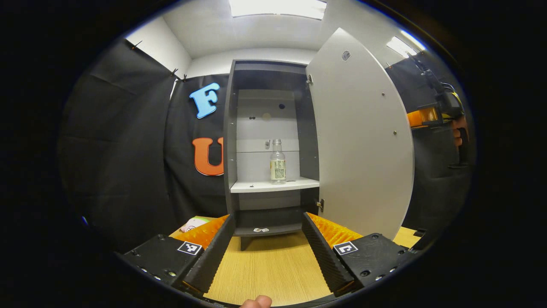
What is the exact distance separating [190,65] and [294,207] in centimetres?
221.1

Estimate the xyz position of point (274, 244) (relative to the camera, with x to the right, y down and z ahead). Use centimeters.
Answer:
(1.0, 45.3, 49.2)

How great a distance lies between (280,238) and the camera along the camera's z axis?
0.54 meters

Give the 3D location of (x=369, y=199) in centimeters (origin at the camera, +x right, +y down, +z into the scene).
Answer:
(23.7, 12.5, 25.8)

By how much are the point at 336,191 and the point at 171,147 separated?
3.540ft

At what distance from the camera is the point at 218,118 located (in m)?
0.91

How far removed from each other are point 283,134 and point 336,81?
457 millimetres

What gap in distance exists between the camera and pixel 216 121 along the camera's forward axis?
0.91m

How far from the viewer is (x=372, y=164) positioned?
0.26 m

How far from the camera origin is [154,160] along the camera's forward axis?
27.24 inches

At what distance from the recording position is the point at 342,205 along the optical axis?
0.36m

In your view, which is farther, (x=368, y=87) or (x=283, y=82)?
(x=283, y=82)

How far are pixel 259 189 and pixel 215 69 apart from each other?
1.73 meters

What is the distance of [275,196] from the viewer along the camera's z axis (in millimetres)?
699

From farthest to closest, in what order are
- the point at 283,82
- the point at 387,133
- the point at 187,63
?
the point at 187,63, the point at 283,82, the point at 387,133

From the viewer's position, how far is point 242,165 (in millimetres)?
730

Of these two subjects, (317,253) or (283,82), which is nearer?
(317,253)

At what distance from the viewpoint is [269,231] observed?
438 millimetres

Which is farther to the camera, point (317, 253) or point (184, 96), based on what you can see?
point (184, 96)

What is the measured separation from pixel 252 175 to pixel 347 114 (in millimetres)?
577

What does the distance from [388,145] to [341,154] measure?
6.76 inches

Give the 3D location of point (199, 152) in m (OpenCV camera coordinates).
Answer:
(-0.511, -0.023, 0.867)

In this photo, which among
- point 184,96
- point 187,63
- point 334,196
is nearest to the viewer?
point 334,196
